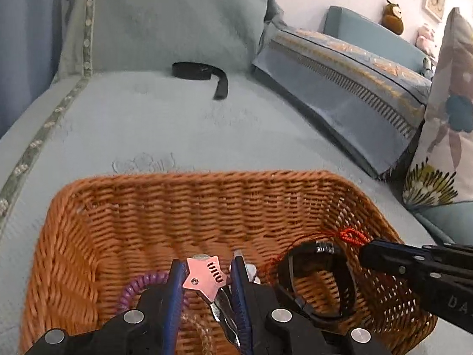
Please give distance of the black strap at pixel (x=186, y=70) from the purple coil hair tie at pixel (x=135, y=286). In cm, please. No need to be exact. 79 cm
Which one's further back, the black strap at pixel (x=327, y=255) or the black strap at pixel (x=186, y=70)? the black strap at pixel (x=186, y=70)
